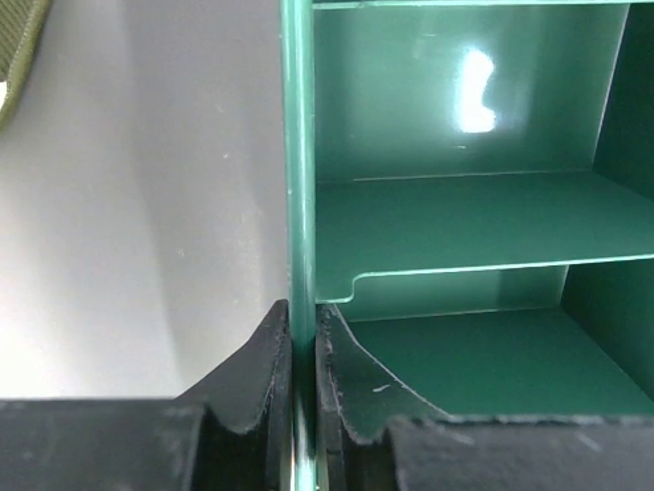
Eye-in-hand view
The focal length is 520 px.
front-most of the spot at (242, 197), the spot at (334, 362) - The spot at (334, 362).
further back: the spot at (102, 218) or the spot at (51, 425) - The spot at (102, 218).
Distance (the spot at (652, 53), the spot at (102, 218)) - 18.7 cm.
range to the spot at (652, 53) - 16.4 cm.
the spot at (234, 203) z distance from camera - 18.5 cm.
the spot at (360, 125) z distance from camera - 18.0 cm.
real distance the spot at (51, 425) to the spot at (242, 197) - 15.5 cm.
